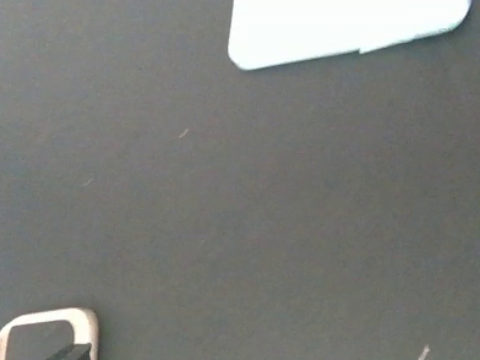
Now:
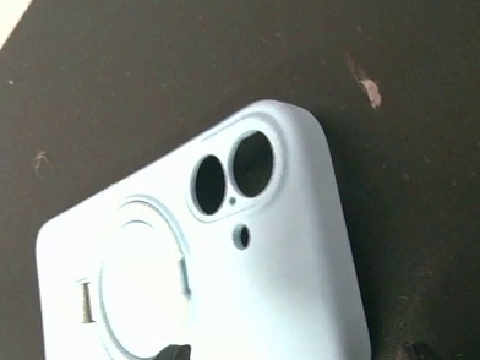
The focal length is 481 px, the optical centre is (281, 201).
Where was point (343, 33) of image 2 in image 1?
out of view
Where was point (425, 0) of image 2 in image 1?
out of view
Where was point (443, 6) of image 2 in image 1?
out of view
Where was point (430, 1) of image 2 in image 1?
out of view
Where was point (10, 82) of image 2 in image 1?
out of view
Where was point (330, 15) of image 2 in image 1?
out of view
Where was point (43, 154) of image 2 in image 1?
out of view
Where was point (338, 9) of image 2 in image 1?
out of view
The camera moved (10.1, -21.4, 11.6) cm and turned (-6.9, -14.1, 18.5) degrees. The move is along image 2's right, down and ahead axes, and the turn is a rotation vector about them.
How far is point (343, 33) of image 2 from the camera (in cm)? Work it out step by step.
Match in image 1: out of view, so can't triangulate
Depth by eye: about 11.9 cm
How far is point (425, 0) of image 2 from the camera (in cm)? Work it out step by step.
Match in image 1: out of view, so can't triangulate
Depth by eye: about 10.5 cm
